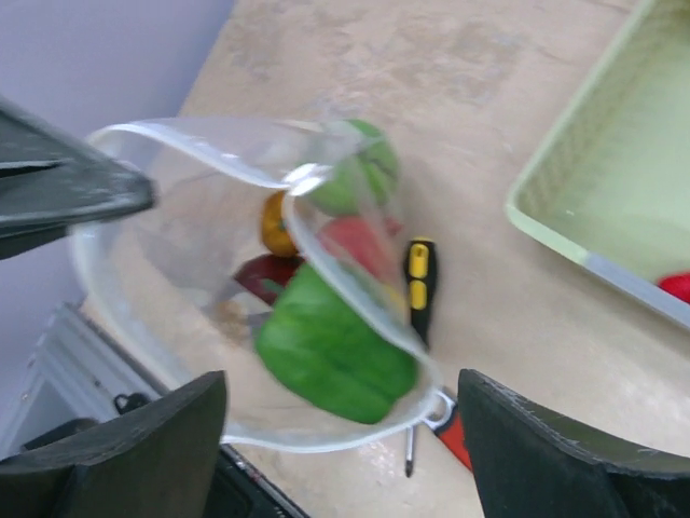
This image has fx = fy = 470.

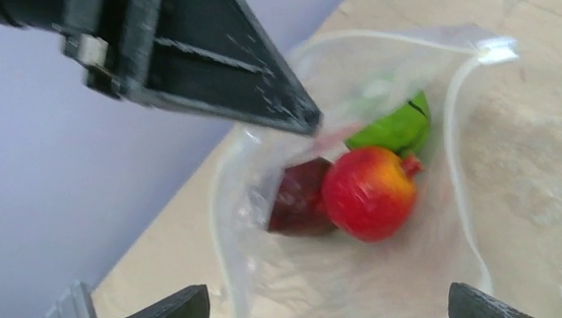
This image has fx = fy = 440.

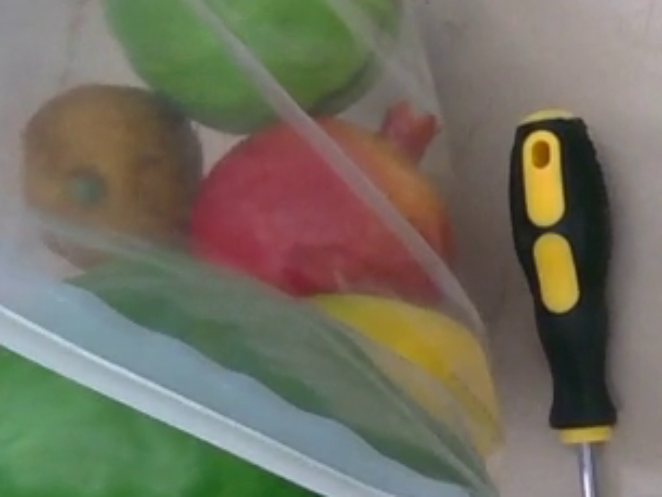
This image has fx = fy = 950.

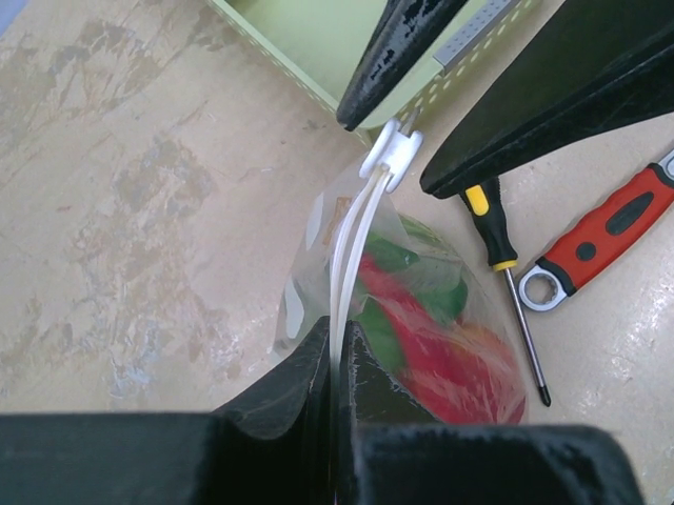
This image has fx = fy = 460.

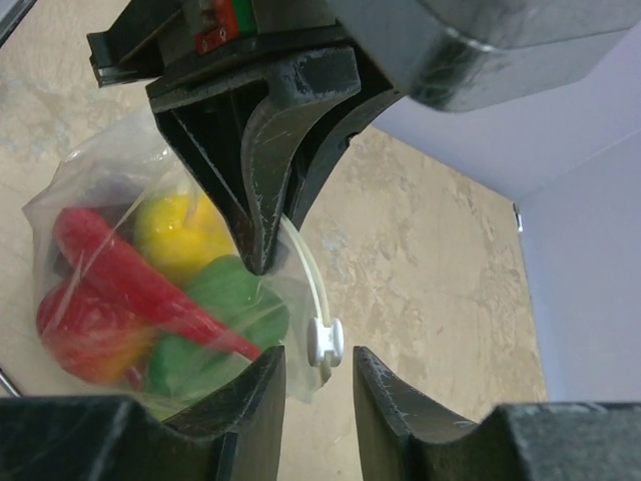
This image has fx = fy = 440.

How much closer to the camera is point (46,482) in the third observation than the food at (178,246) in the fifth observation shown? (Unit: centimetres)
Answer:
8.3 centimetres
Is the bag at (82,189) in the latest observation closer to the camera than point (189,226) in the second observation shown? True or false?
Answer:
True
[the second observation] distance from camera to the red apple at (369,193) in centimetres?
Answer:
32.4 centimetres
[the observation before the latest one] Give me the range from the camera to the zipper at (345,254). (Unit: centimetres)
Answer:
11.7 centimetres
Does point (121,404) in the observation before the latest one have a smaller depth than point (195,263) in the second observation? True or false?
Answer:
True
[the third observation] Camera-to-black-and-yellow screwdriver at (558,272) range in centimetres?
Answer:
28.0 centimetres
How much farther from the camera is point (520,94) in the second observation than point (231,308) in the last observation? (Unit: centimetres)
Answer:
14.7 centimetres
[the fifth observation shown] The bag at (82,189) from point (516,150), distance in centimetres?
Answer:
61.9 centimetres
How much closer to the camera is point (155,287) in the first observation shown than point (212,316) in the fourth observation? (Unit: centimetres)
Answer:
15.3 centimetres
